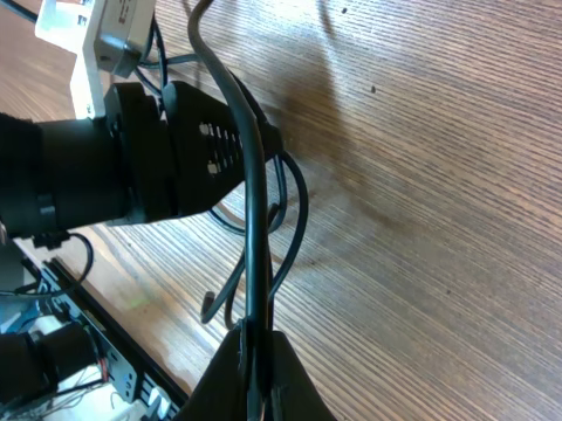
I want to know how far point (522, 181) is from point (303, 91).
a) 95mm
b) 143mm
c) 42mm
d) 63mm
b
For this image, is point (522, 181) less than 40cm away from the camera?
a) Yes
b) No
a
